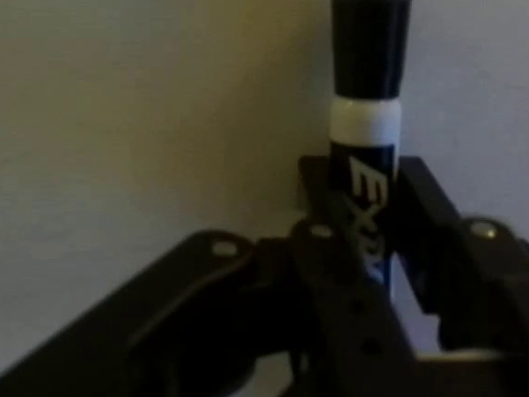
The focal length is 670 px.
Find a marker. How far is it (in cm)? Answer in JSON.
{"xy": [371, 15], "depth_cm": 14.8}
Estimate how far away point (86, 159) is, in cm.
17.7
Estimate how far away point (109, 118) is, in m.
0.17
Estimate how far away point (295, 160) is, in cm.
17.9
